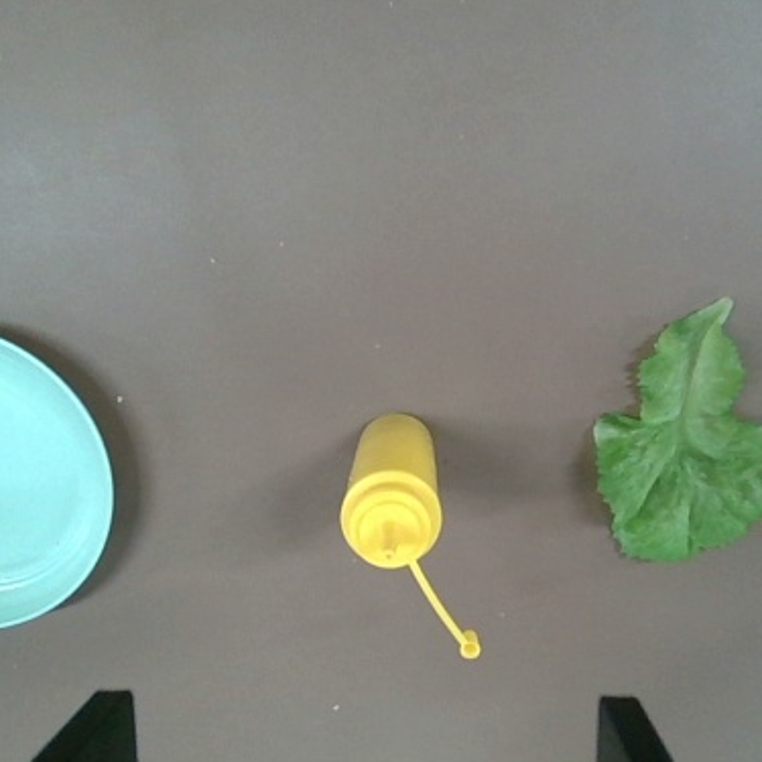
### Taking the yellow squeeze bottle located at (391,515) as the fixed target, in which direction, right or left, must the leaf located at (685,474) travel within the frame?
Left.

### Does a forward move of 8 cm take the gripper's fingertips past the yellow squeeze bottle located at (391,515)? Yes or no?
No.

